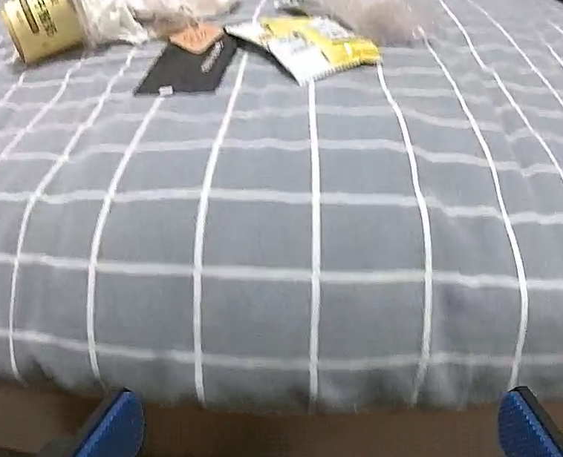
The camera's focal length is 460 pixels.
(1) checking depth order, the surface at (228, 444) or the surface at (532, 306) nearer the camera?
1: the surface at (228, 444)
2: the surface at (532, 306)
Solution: 2
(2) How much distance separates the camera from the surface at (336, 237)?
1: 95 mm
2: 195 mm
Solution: 2
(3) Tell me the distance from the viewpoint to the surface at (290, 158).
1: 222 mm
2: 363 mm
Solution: 1
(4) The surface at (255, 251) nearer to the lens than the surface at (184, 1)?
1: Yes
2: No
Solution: 1
